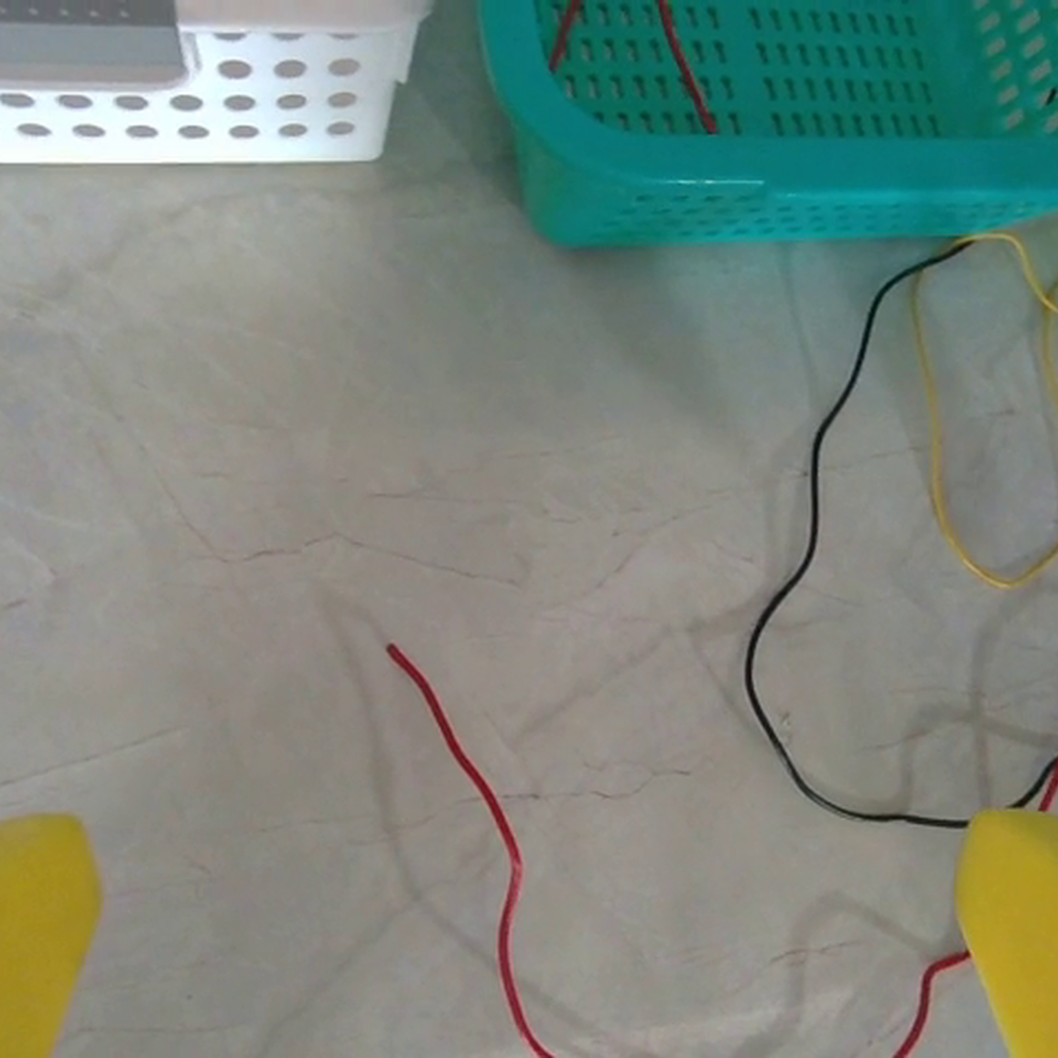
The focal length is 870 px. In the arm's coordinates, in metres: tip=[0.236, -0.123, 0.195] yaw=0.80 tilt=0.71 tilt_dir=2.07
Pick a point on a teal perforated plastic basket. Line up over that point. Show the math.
Teal perforated plastic basket: at (818, 199)
Where the gripper would land: (378, 773)
Offset right in the image ~ 0.093 m
Offset up in the image ~ 0.138 m
Image right, in the arm's axes = (cos(yaw), sin(yaw)) = (cos(0.80), sin(0.80)) = (0.697, 0.717)
Image up, in the arm's axes = (-sin(yaw), cos(yaw)) = (-0.717, 0.697)
Move = offset right * image right + offset up * image up = 0.093 * (0.697, 0.717) + 0.138 * (-0.717, 0.697) = (-0.034, 0.163) m
Target = tip + move = (0.236, -0.123) + (-0.034, 0.163) = (0.202, 0.040) m
Distance to move = sqrt((-0.034)**2 + 0.163**2) = 0.167 m
Lined up to begin with (within 0.02 m)? 0.167 >= 0.02, so no
